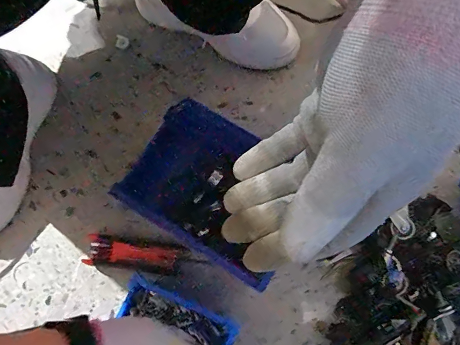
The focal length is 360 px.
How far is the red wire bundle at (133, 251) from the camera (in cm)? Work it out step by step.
Edges: (90, 243), (185, 255)
True span ≈ 12.5 cm
Span in pixels = √((185 − 90)² + (255 − 243)²) = 96 px
Depth = focal length × true span / span in pixels = 360 × 12.5 / 96 = 46.9 cm
